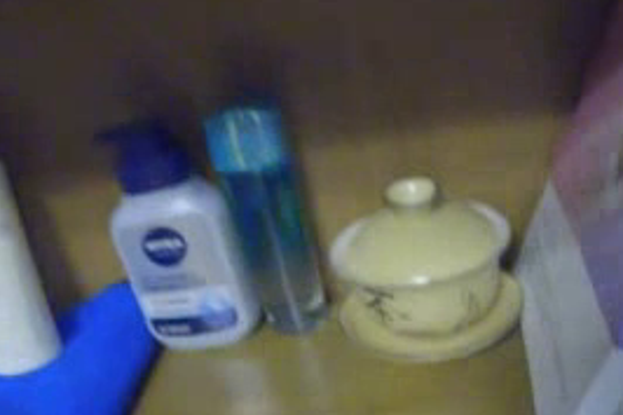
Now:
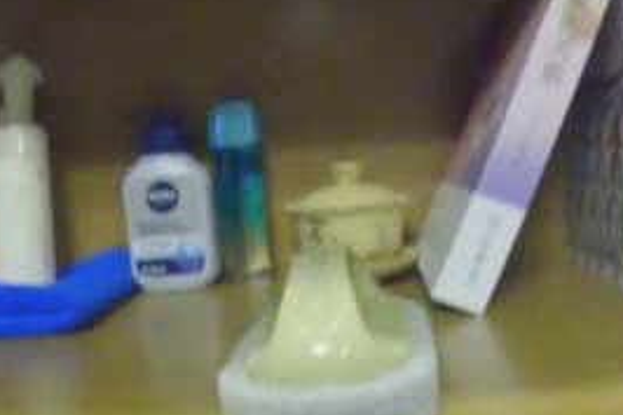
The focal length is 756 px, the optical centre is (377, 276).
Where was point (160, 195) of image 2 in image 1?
[162, 245]
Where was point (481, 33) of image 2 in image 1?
out of view
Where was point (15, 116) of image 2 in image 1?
out of view
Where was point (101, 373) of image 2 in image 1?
out of view
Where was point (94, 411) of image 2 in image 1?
out of view
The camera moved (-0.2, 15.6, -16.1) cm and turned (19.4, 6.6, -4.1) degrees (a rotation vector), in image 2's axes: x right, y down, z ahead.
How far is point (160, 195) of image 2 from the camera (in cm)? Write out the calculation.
Same point in image 1: (162, 245)
Lens distortion: too large to triangulate
Depth by eye ~ 49.7 cm
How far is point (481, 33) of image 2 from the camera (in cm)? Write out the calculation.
Same point in image 1: out of view, so can't triangulate
Depth by eye ~ 52.4 cm
